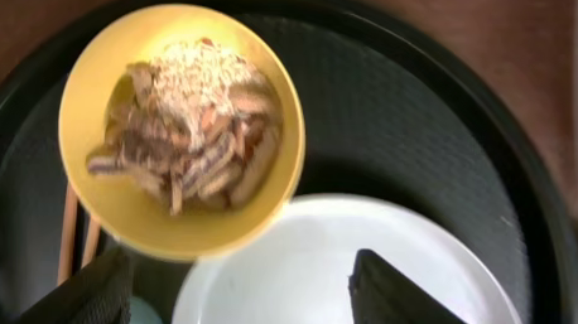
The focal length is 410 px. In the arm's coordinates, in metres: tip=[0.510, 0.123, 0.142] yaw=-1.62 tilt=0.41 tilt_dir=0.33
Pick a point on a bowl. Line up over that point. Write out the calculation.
Bowl: at (198, 233)
Spot straight below the gripper: (275, 178)
Gap right in the image ~ -0.038 m
Gap up in the image ~ -0.030 m
Image right, in the arm's axes = (cos(yaw), sin(yaw)) = (cos(-1.62), sin(-1.62)) = (-0.049, -0.999)
Image up, in the arm's axes = (-sin(yaw), cos(yaw)) = (0.999, -0.049)
Move = gap right * image right + gap up * image up = -0.038 * (-0.049, -0.999) + (-0.030) * (0.999, -0.049) = (-0.028, 0.039) m
Target = tip + move = (0.510, 0.123) + (-0.028, 0.039) = (0.482, 0.162) m
Distance to move = sqrt((-0.028)**2 + 0.039**2) = 0.048 m
Already lined up (within 0.02 m)? 0.048 >= 0.02, so no
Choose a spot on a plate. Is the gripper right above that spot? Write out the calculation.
Plate: at (263, 296)
Spot straight below the gripper: (275, 178)
Gap right in the image ~ -0.008 m
Gap up in the image ~ -0.078 m
Image right, in the arm's axes = (cos(yaw), sin(yaw)) = (cos(-1.62), sin(-1.62)) = (-0.049, -0.999)
Image up, in the arm's axes = (-sin(yaw), cos(yaw)) = (0.999, -0.049)
Move = gap right * image right + gap up * image up = -0.008 * (-0.049, -0.999) + (-0.078) * (0.999, -0.049) = (-0.078, 0.012) m
Target = tip + move = (0.510, 0.123) + (-0.078, 0.012) = (0.432, 0.135) m
Distance to move = sqrt((-0.078)**2 + 0.012**2) = 0.079 m
Lined up (within 0.02 m)? 0.079 >= 0.02, so no
